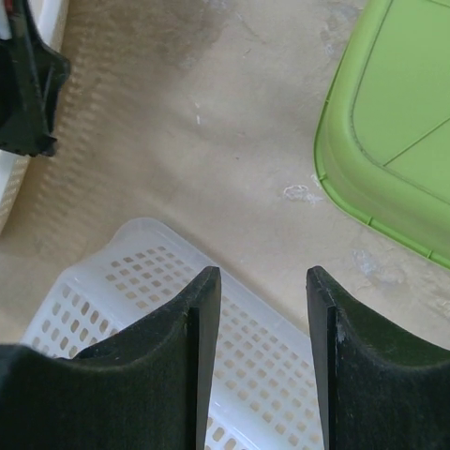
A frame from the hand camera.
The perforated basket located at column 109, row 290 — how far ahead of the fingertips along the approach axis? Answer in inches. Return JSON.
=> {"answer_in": 2.4}
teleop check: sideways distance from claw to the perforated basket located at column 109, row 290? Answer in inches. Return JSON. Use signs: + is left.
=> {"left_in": 4.3}
